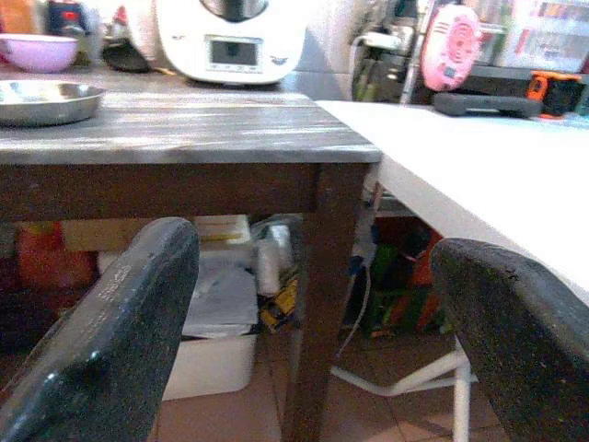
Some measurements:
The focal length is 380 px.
For the spot at pixel (240, 45) and the spot at pixel (481, 236), whose distance to the camera is larger? Answer in a sentence.
Answer:
For the spot at pixel (240, 45) versus the spot at pixel (481, 236), the deeper object is the spot at pixel (240, 45).
How far from the camera would you say the spot at pixel (439, 293) is? Answer in a sentence.
Answer:
From the look of it, the spot at pixel (439, 293) is 4in from the camera.
Which one is more distant from the lens: the spot at pixel (128, 285) or the spot at pixel (209, 338)? Answer in a sentence.
Answer:
Out of the spot at pixel (128, 285) and the spot at pixel (209, 338), the one further from the camera is the spot at pixel (209, 338).
Quick one: depth of the spot at pixel (14, 192)? Answer in a sentence.
Answer:
The depth of the spot at pixel (14, 192) is 16in.
How far is the spot at pixel (439, 293) away from the spot at pixel (346, 202)? Answer in a sentence.
Answer:
The estimated distance from the spot at pixel (346, 202) to the spot at pixel (439, 293) is 15in.
How much distance lies between the spot at pixel (209, 338) and the spot at pixel (481, 236), point to point? Answer in a sentence.
Answer:
From the spot at pixel (209, 338) to the spot at pixel (481, 236) it is 27in.
How far does the camera sit from the spot at pixel (346, 202)? Answer in a sentence.
Answer:
The distance from the camera to the spot at pixel (346, 202) is 19in.
